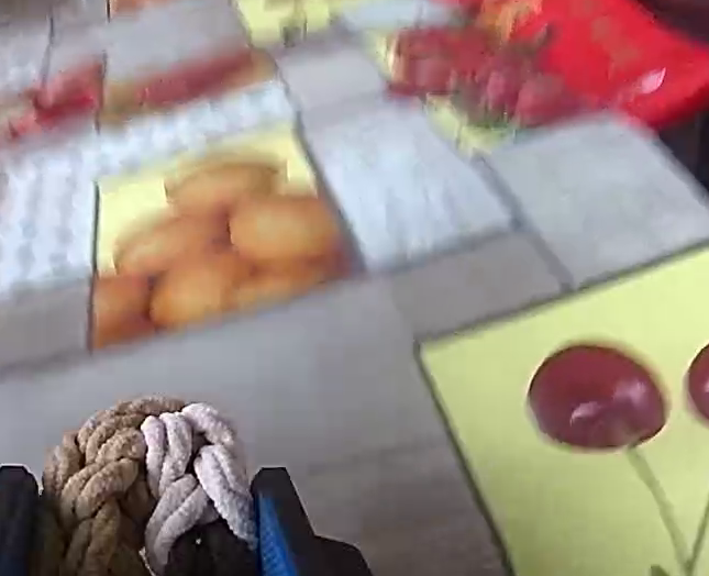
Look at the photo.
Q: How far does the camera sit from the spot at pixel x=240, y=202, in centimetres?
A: Approx. 26.9 cm.
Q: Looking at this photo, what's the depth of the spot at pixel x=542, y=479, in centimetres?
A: Approx. 15.7 cm.
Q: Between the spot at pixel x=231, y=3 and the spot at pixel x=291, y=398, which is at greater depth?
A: The spot at pixel x=231, y=3.
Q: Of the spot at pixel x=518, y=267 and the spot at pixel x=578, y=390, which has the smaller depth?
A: The spot at pixel x=578, y=390.
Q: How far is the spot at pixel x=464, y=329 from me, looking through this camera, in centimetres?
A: Approx. 20.1 cm.
